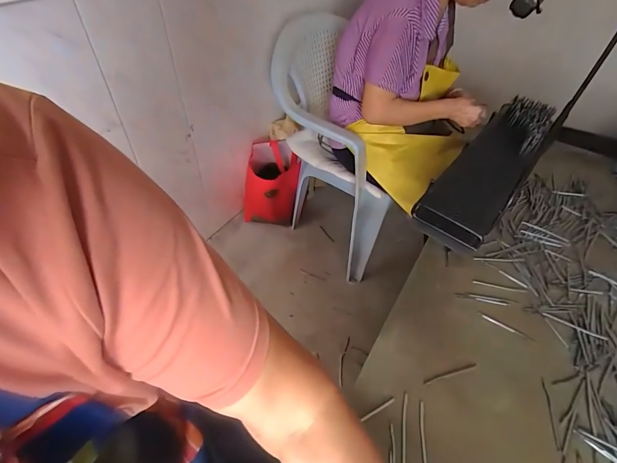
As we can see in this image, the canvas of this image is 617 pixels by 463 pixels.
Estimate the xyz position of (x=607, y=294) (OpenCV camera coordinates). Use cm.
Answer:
(59.4, 12.5, 66.9)

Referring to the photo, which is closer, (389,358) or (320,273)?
(389,358)

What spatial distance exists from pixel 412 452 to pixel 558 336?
35.5 centimetres

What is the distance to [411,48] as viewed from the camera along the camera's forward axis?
804 millimetres

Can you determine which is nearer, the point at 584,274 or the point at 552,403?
the point at 552,403

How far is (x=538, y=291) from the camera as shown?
677mm

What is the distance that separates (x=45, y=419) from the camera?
7.99 inches

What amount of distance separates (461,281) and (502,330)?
11.1 cm

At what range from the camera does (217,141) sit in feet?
3.861

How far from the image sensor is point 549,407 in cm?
53.5

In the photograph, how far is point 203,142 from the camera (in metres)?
1.150

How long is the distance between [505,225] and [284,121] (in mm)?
834

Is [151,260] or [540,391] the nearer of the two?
[151,260]

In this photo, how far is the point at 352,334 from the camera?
116.9 cm

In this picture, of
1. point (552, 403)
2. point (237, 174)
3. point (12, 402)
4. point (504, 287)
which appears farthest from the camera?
point (237, 174)

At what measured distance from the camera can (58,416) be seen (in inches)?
8.30

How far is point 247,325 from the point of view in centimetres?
23.1

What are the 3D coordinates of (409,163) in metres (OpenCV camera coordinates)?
(0.287, -0.191, 0.954)

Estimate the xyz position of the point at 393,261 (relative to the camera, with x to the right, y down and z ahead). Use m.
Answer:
(0.324, 0.114, 1.284)

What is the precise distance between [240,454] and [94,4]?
33.87 inches

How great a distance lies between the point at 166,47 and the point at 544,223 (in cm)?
104.9

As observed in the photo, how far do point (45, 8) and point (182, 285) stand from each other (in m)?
0.749

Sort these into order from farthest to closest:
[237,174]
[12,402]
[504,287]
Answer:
[237,174], [504,287], [12,402]
